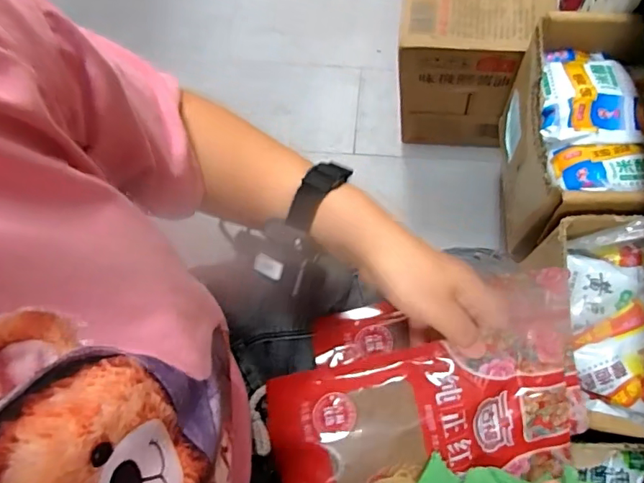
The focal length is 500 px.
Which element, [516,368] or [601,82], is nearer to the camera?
[516,368]

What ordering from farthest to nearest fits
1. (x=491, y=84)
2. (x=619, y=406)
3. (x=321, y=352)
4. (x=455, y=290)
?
(x=491, y=84) → (x=619, y=406) → (x=321, y=352) → (x=455, y=290)

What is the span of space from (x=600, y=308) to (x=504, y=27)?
1.483 feet

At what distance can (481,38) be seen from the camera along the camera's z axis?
29.31 inches

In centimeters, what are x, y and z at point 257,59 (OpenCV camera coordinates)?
(-13.6, -41.0, 117.0)

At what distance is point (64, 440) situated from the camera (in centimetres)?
19.6

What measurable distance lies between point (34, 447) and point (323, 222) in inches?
8.71

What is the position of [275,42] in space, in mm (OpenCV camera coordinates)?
(-98, -451, 1172)

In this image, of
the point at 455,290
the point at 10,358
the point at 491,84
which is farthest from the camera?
the point at 491,84

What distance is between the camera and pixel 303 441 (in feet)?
1.243

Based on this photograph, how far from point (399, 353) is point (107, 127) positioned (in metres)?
0.244

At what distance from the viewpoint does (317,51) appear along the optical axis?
1143mm

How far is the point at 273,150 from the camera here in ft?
1.277

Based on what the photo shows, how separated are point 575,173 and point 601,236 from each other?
0.086 meters

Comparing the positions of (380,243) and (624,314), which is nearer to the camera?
(380,243)

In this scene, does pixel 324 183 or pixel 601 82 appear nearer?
pixel 324 183

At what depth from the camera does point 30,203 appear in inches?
8.64

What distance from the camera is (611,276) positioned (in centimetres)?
53.8

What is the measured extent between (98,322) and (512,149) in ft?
2.029

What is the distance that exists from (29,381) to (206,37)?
1.134 metres

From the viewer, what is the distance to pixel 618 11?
58.3cm

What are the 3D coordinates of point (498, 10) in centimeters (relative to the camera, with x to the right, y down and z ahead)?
(27.6, -35.7, 75.8)

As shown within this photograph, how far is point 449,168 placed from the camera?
1.004 meters
